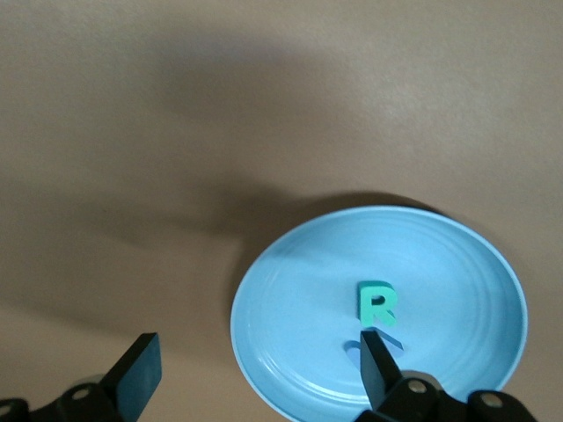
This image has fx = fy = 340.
(1) Lateral offset direction of the blue plate located at 300,326 relative to the TCP: left or right?
Solution: Pretty sure it's right.
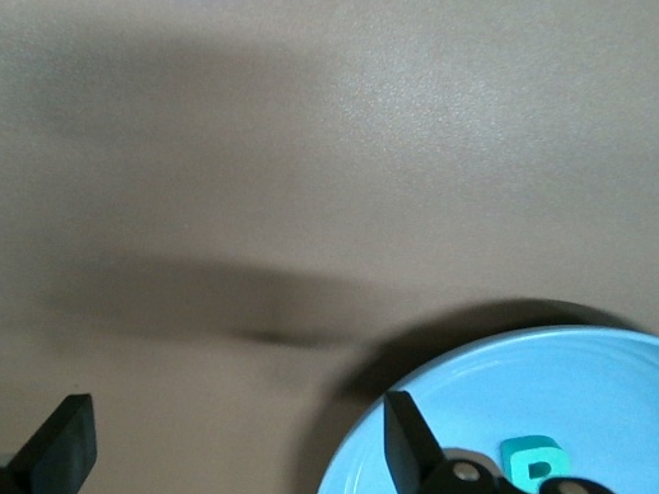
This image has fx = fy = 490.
(2) Lateral offset direction of the blue plate located at 613,395 relative to the TCP: left or right?
Solution: Pretty sure it's right.
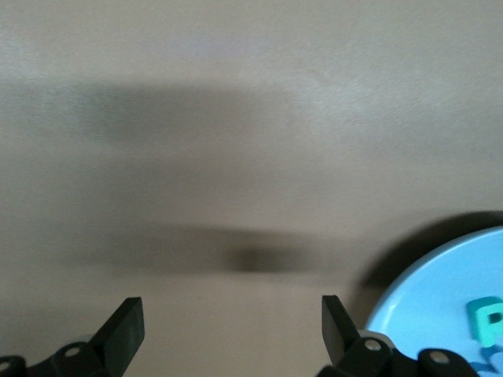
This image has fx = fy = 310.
(3) Lateral offset direction of the blue plate located at 428,315 relative to the TCP: left or right?
Solution: Pretty sure it's right.
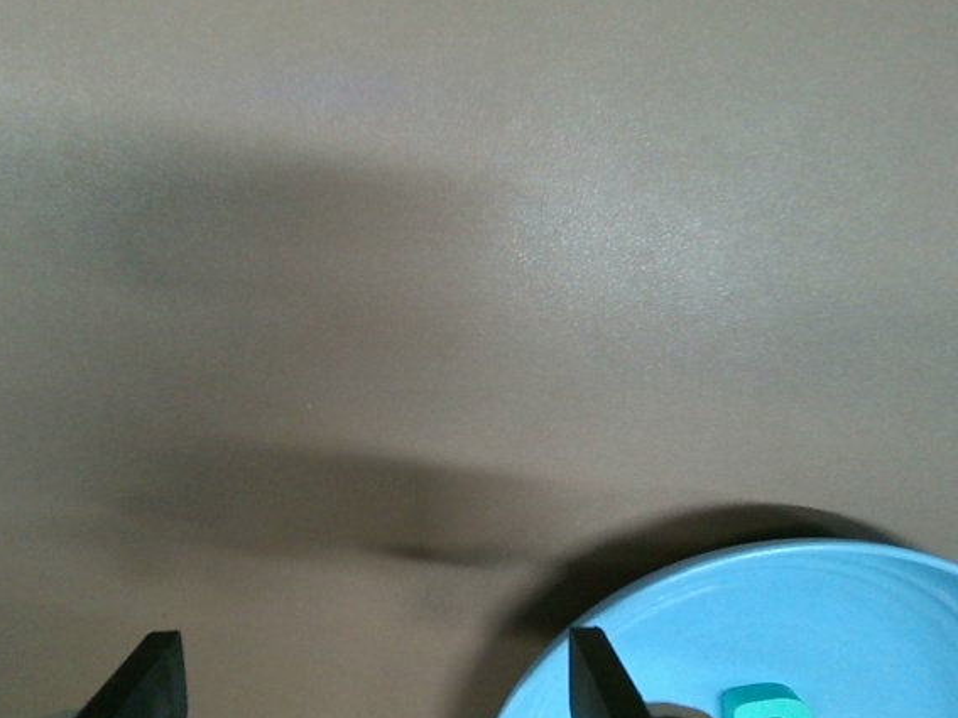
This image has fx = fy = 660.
(4) Lateral offset direction of the blue plate located at 891,602 relative to the TCP: left or right?
Solution: Pretty sure it's right.
